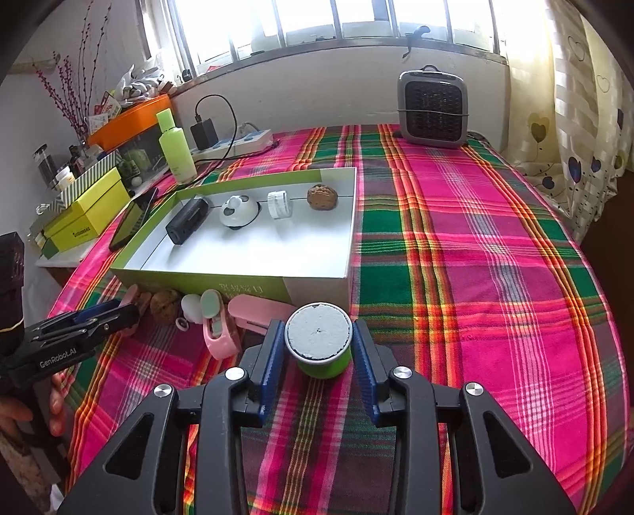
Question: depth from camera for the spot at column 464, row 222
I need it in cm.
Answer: 20.1 cm

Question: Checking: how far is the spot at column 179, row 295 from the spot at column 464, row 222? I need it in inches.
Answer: 10.3 in

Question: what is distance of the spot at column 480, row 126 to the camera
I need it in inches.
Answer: 18.0 in

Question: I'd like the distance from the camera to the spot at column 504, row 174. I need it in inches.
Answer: 10.2 in

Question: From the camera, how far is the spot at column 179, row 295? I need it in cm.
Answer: 17.3 cm

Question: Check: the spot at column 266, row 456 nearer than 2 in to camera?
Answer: no

